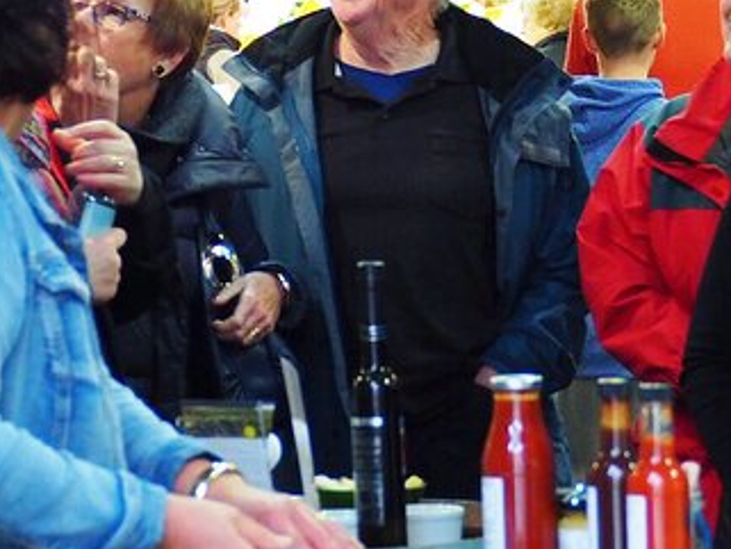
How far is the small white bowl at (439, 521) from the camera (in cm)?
371.7
